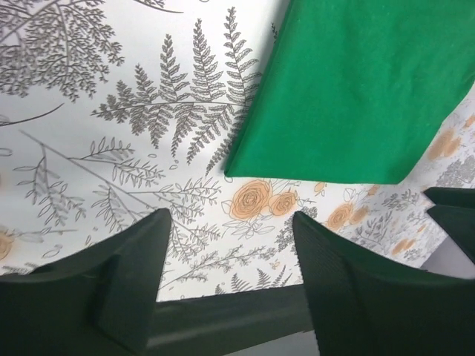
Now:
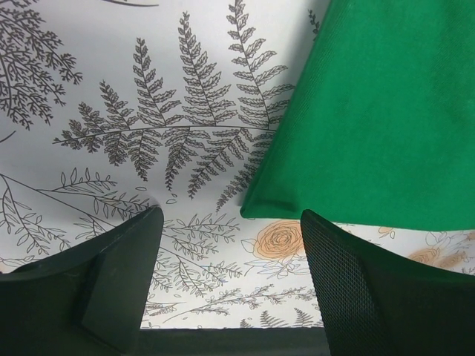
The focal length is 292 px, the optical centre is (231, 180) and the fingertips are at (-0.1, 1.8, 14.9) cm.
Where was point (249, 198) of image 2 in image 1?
[231, 162]
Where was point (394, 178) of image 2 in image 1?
[324, 140]
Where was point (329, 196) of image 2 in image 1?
[284, 157]
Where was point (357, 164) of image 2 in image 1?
[301, 132]
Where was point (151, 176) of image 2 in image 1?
[161, 144]
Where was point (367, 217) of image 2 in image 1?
[309, 173]
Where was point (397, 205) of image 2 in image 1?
[326, 161]
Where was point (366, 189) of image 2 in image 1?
[307, 150]
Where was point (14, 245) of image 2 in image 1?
[35, 216]
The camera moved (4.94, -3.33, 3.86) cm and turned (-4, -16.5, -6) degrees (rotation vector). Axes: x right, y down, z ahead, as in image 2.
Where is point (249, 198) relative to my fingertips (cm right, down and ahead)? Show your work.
In image 1: (231, 162)
Lens distortion: small
Without the rotation = (231, 162) rotated by (4, 16.5, 6) degrees = (321, 145)
Disparity in x = 321 - 249 = 72 px
Pixels from centre = 321 - 231 = 90 px
Depth = (focal length * move right - pixels from centre * move ahead) / disparity = (292 * 4.94 - 90 * 3.86) / 72 = (1442.48 - 347.4) / 72 = 1095.08 / 72 = 15.2 cm
Right of the camera = (x - centre x) * depth / focal length = (249 - 231) * 15.2 / 292 = 0.9 cm
Down from the camera = (y - centre y) * depth / focal length = (198 - 180) * 15.2 / 292 = 0.9 cm
From the fingertips = (right, down, depth) - fingertips = (0.9, 0.9, 15.2) - (-0.1, 1.8, 14.9) = (1.0, -0.9, 0.3) cm
Between the fingers? maybe
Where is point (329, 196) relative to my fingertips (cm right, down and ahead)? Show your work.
In image 1: (284, 157)
Lens distortion: small
Without the rotation = (284, 157) rotated by (4, 16.5, 6) degrees = (383, 144)
Disparity in x = 383 - 329 = 54 px
Pixels from centre = 383 - 231 = 152 px
Depth = (focal length * move right - pixels from centre * move ahead) / disparity = (292 * 4.94 - 152 * 3.86) / 54 = (1442.48 - 586.72) / 54 = 855.76 / 54 = 15.8 cm
Right of the camera = (x - centre x) * depth / focal length = (329 - 231) * 15.8 / 292 = 5.3 cm
Down from the camera = (y - centre y) * depth / focal length = (196 - 180) * 15.8 / 292 = 0.9 cm
From the fingertips = (right, down, depth) - fingertips = (5.3, 0.9, 15.8) - (-0.1, 1.8, 14.9) = (5.4, -0.9, 0.9) cm
Between the fingers? no
